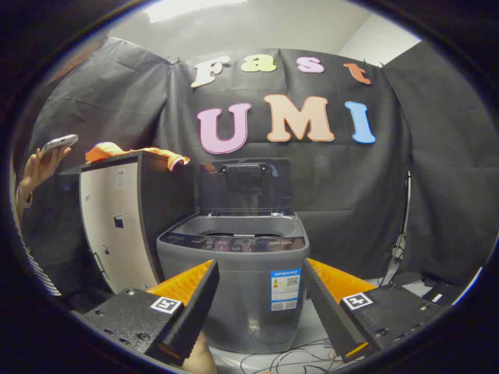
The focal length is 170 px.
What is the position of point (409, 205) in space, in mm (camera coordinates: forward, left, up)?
(647, -914, -106)

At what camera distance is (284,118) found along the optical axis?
76.4 cm

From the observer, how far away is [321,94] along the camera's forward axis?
2.422 ft

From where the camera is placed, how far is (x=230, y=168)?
2.104 feet

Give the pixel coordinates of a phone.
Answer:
(58, 143)

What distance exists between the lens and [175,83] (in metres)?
0.91

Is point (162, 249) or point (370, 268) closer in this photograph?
point (162, 249)

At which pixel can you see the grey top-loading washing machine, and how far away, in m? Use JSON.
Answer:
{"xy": [237, 291], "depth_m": 0.293}

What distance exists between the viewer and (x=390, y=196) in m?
0.68

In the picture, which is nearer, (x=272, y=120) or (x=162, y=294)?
(x=162, y=294)

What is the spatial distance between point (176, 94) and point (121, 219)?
3.210 ft

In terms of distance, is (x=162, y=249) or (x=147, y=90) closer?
(x=162, y=249)

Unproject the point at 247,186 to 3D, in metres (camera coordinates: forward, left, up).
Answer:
(0.644, 0.007, 0.001)

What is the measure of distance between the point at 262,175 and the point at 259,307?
501 millimetres

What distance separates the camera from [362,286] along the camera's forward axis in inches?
2.94

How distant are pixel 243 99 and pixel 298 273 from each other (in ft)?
3.01

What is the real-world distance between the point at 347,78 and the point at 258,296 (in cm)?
126.7

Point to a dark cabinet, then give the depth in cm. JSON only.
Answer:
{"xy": [118, 223], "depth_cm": 36.3}

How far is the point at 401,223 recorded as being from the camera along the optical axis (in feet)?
2.19

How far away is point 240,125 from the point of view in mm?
802
